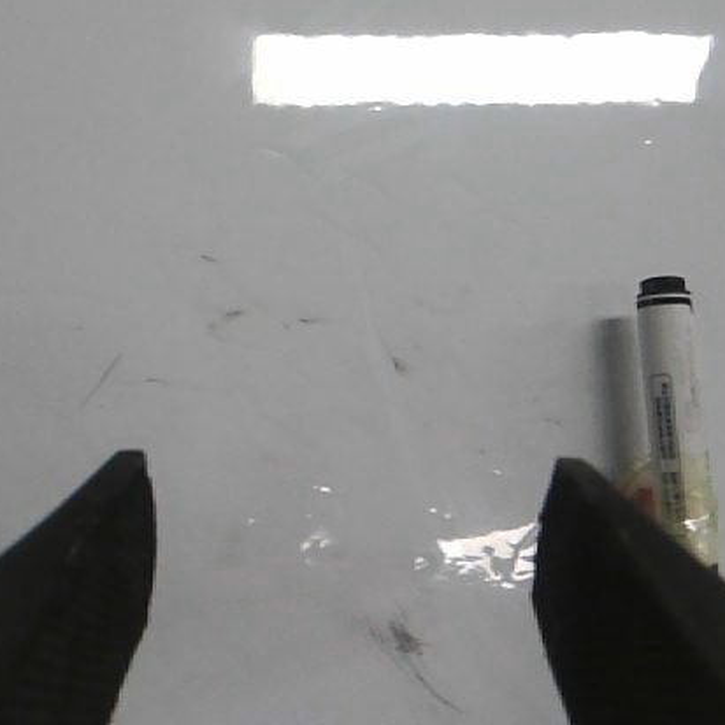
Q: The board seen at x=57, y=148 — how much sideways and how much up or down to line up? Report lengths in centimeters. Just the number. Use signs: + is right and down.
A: (-7.9, -1.9)
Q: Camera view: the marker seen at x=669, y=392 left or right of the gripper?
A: right
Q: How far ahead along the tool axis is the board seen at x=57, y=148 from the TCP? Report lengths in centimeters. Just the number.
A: 13.8
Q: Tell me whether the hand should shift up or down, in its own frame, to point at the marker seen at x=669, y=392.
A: down
